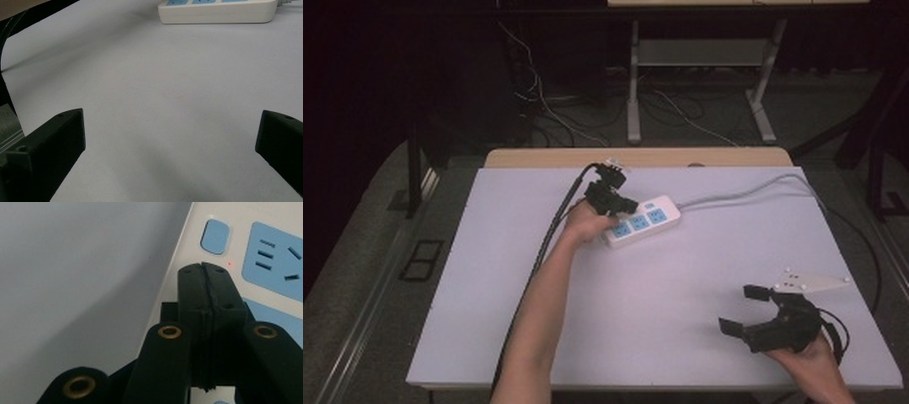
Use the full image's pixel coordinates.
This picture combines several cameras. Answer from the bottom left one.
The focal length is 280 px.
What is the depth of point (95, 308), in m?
0.136
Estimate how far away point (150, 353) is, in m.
0.064
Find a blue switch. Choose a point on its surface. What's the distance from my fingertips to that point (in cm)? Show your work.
Where the fingertips would meet: at (198, 287), depth: about 11.4 cm
Blue switch: at (215, 235), depth: about 13.0 cm
Ahead = object depth - fingertip depth = 13.0 - 11.4 = 1.6 cm
Right of the fingertips: about 0.9 cm
Down from the fingertips: about -2.3 cm
Distance = sqrt(ahead^2 + right^2 + down^2) = sqrt(1.6^2 + 0.9^2 + (-2.3)^2) = 2.9 cm
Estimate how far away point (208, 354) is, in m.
0.080
